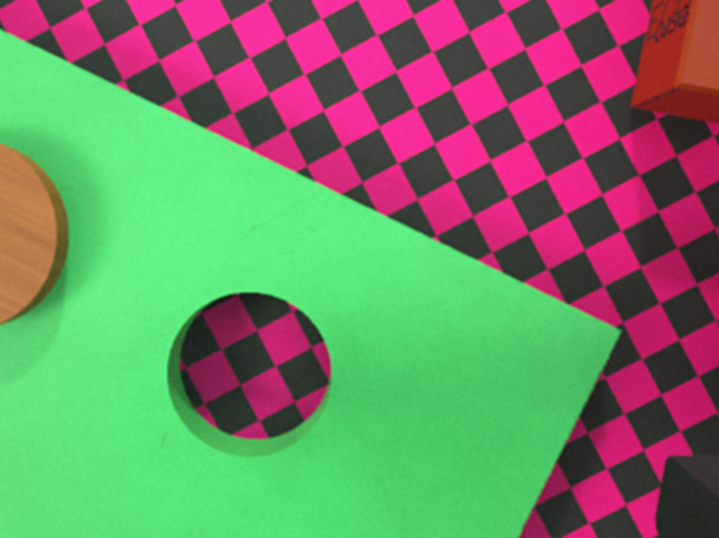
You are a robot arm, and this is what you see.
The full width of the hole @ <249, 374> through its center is 3.2 cm.
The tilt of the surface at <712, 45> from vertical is 90°.
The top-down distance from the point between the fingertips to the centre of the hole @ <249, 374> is 1.7 cm.
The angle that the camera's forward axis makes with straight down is 3°.
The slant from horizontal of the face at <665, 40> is 90°.
